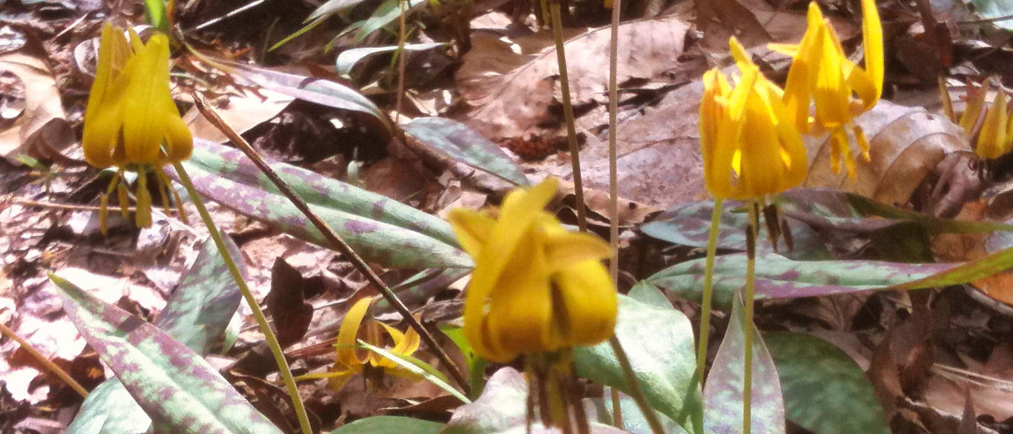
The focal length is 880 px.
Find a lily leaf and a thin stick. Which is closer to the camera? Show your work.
Lily leaf: pixel (330, 203), depth ≈ 31.8 cm
Thin stick: pixel (332, 237), depth ≈ 27.4 cm
Comparison: 27.4 < 31.8
Closer to the camera: thin stick
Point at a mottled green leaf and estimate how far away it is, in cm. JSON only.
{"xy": [789, 276], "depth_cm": 27.8}
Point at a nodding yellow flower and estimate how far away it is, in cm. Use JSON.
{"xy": [134, 116], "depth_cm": 23.2}
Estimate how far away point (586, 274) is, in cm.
17.7
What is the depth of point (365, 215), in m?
0.318
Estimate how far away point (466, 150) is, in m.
0.366
